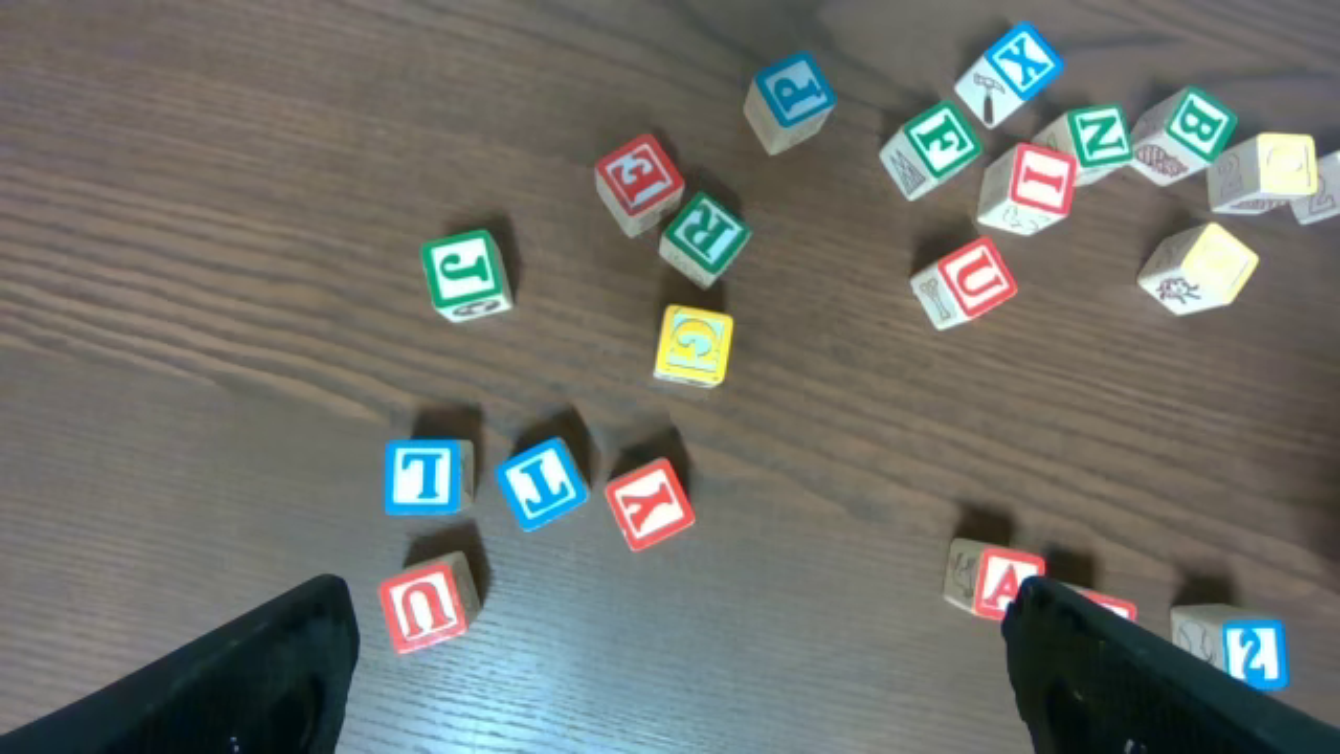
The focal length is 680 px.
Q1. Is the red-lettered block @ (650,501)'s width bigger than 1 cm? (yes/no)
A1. Yes

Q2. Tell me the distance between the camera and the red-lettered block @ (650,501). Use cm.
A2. Around 28.6 cm

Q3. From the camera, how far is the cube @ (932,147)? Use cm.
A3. Around 31.1 cm

